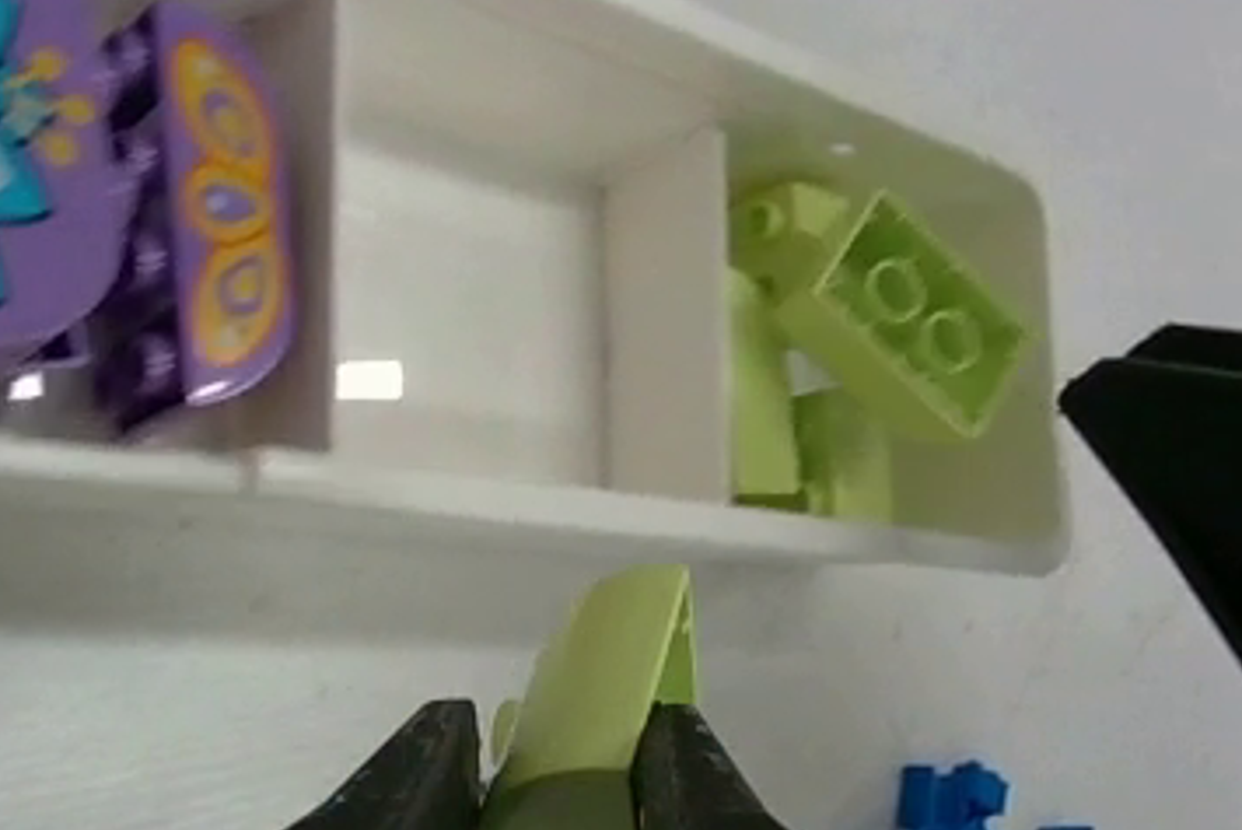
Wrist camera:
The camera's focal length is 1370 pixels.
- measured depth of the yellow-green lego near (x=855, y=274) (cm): 28.6
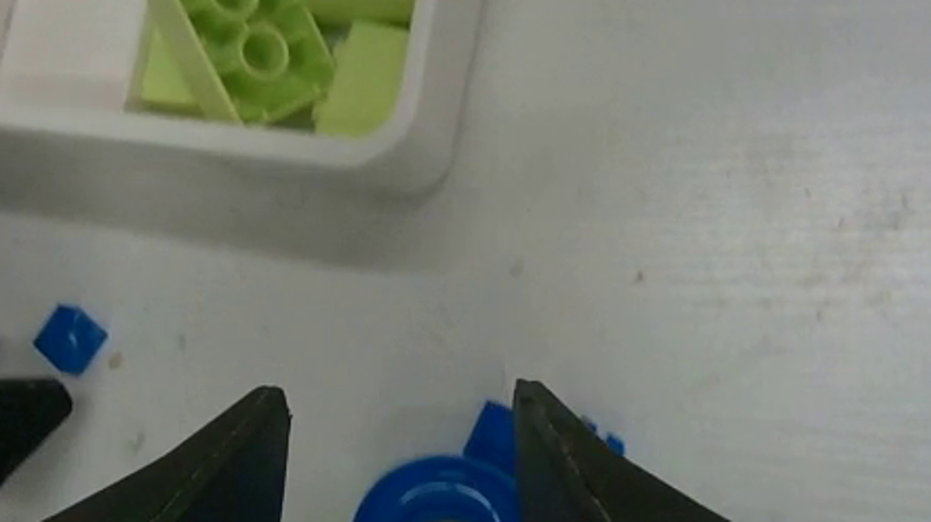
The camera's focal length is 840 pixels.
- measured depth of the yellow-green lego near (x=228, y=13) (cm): 20.0
